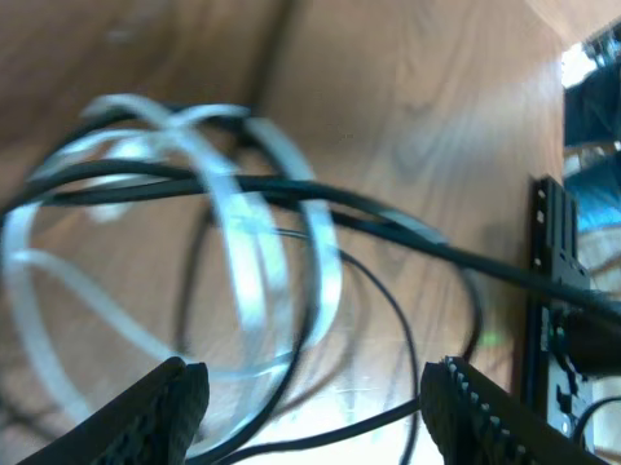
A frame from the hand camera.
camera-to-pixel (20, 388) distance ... 198 millimeters
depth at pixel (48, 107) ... 241 millimeters
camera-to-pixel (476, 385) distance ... 80 millimeters
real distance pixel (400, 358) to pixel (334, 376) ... 63 millimeters
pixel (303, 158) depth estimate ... 330 millimeters
